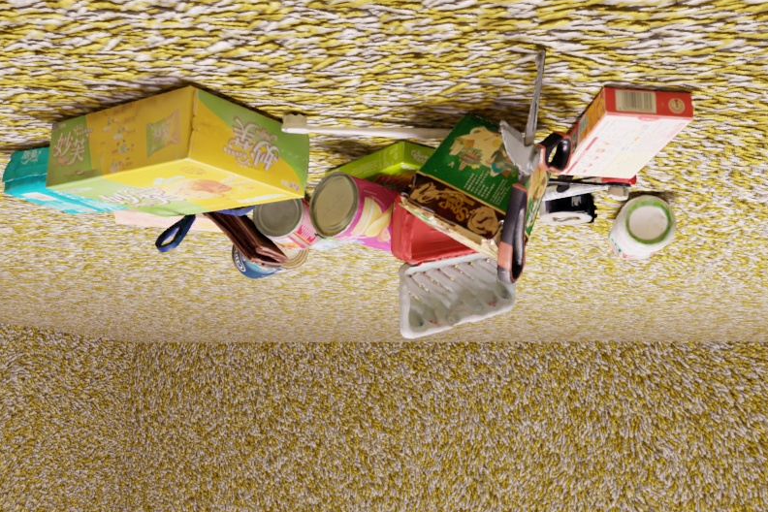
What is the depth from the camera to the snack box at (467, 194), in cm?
83.2
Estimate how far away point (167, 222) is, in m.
1.186
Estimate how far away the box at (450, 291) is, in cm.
98.0
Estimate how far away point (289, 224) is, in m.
1.088
